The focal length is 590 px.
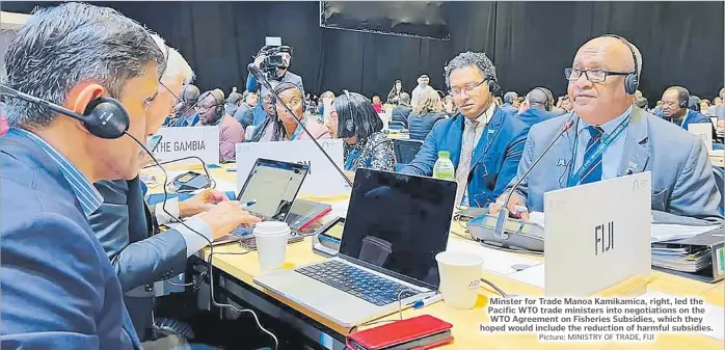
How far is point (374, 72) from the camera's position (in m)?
10.1

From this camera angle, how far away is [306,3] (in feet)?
29.4

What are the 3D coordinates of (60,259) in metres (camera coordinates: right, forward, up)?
(-0.31, 0.61, -0.09)

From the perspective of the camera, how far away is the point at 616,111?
1868 mm

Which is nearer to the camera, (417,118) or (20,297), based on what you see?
(20,297)

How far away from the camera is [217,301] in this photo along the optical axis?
182 centimetres

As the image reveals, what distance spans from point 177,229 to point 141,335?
243 millimetres

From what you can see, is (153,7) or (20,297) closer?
(20,297)

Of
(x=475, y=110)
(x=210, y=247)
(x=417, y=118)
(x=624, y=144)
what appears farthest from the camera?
(x=417, y=118)

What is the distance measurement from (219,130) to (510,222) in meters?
2.18

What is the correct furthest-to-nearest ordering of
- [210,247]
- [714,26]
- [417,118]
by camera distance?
[714,26] → [417,118] → [210,247]

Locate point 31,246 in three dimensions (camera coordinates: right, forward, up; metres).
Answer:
(-0.33, 0.59, -0.07)

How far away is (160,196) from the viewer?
195cm

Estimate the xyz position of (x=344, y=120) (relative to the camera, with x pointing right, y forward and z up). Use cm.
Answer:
(-8, 250, 23)

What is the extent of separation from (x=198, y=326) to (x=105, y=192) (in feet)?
1.37

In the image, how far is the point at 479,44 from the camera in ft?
31.0

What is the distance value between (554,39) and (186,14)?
5.31 meters

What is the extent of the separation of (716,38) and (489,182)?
6.73m

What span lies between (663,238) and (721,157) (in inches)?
102

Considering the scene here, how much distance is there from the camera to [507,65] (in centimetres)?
936

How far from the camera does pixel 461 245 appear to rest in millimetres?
1430

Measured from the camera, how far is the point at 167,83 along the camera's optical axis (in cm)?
135

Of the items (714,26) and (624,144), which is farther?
(714,26)
